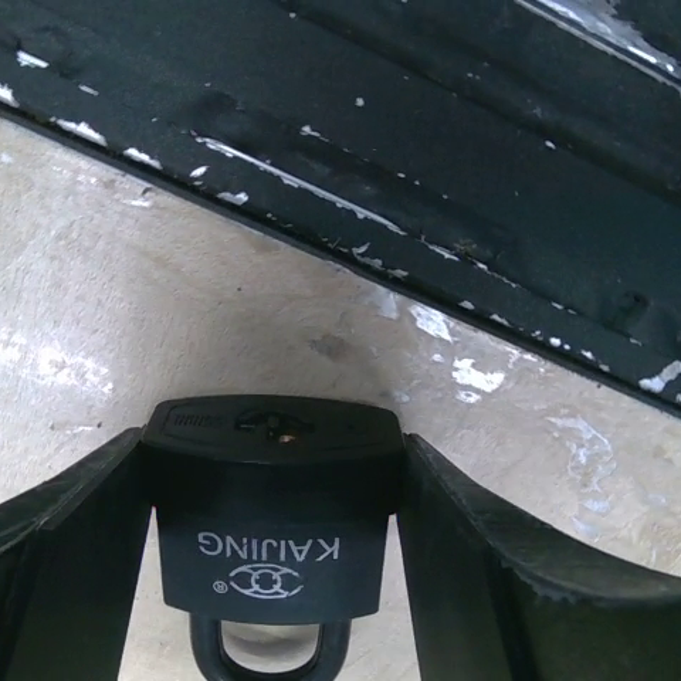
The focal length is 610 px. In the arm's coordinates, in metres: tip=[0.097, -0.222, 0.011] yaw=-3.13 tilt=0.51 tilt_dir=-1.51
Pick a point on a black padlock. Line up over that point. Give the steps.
Black padlock: pixel (274, 468)
Going straight down, the gripper lands at: (274, 445)
Offset right in the picture ≈ 0.001 m
Offset up in the picture ≈ 0.007 m (measured parallel to the ground, though from here the point appears below the landing spot)
Picture right, in the arm's axes = (cos(yaw), sin(yaw)) = (cos(-3.13), sin(-3.13)) = (-1.000, -0.012)
Picture up, in the arm's axes = (-sin(yaw), cos(yaw)) = (0.012, -1.000)
Move = offset right × picture right + offset up × picture up = 0.001 × (-1.000, -0.012) + 0.007 × (0.012, -1.000) = (-0.001, -0.007) m
New position = tip + move = (0.097, -0.222) + (-0.001, -0.007) = (0.096, -0.229) m
Length of the move = √((-0.001)² + (-0.007)²) = 0.007 m
Lined up to begin with (within 0.02 m)? 0.007 < 0.02, so yes
